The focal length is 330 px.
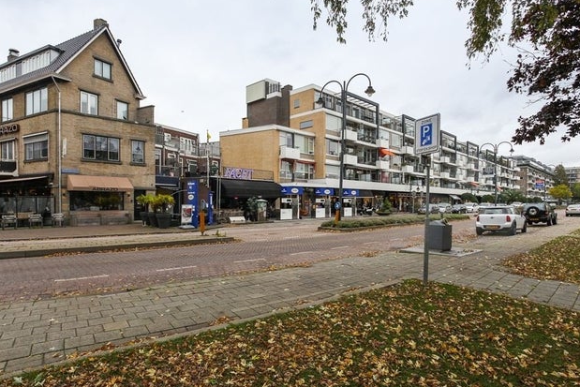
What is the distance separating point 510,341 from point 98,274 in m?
8.50

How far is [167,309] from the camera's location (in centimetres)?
502

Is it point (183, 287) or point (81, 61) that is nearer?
point (183, 287)

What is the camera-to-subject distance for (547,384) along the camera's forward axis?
3.09 m

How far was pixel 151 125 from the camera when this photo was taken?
28.0 metres

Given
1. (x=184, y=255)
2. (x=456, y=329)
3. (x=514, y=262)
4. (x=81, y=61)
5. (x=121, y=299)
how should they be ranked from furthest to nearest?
(x=81, y=61), (x=184, y=255), (x=514, y=262), (x=121, y=299), (x=456, y=329)

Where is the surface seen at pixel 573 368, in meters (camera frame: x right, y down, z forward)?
(2.83, 1.75, 3.36)

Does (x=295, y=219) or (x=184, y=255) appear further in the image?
(x=295, y=219)

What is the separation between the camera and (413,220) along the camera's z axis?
2734cm

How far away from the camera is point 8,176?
25.4 metres

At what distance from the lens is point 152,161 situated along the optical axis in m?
27.9

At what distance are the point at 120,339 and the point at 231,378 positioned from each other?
1777 mm

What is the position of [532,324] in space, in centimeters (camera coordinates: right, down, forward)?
(330, 179, 457)

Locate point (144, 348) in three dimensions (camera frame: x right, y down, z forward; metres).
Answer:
(-1.59, 1.69, 3.56)

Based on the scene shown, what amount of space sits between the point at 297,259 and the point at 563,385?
316 inches

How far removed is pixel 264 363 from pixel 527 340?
10.5 ft

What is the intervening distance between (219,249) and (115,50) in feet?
76.0

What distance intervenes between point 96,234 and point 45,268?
9.55m

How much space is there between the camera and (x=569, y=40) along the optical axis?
8.34 metres

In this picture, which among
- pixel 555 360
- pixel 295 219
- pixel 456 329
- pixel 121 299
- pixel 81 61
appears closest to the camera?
pixel 555 360

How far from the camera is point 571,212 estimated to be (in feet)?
138

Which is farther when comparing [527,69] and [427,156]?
[527,69]

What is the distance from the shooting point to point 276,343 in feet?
12.2
